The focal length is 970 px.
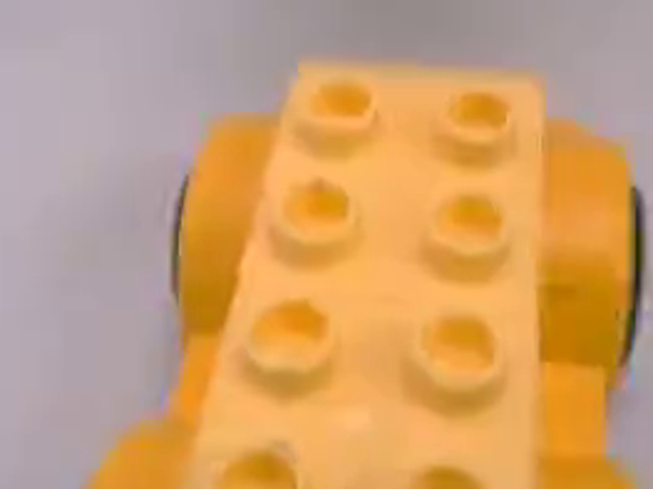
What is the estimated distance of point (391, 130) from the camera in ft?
0.388

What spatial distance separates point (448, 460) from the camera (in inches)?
3.45

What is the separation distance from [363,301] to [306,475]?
2.1 centimetres

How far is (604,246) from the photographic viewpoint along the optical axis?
113mm

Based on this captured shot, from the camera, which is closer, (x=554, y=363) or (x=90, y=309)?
(x=554, y=363)

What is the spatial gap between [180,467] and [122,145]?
0.089m

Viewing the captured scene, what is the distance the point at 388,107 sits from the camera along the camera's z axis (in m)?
0.121

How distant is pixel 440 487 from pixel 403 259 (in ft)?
0.089

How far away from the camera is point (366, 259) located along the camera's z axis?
10.5cm

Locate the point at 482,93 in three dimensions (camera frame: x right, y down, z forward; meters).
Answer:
(0.020, -0.019, 0.120)

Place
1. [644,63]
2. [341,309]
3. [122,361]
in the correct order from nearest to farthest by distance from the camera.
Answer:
[341,309] < [122,361] < [644,63]

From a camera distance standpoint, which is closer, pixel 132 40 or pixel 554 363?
pixel 554 363

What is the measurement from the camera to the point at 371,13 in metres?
0.193

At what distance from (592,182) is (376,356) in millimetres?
39

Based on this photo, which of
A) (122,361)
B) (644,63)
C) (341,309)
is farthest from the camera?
(644,63)

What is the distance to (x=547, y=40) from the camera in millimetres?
184

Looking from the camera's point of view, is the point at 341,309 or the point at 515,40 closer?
the point at 341,309

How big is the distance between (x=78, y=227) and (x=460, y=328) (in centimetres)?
8.6

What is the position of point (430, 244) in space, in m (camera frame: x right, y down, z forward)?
(0.011, 0.000, 0.104)

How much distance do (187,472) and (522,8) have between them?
13.2cm

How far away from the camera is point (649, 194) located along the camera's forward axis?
159mm

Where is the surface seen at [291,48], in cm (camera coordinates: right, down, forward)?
(-0.6, -3.8, 18.8)

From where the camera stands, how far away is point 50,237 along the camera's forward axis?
0.532 ft
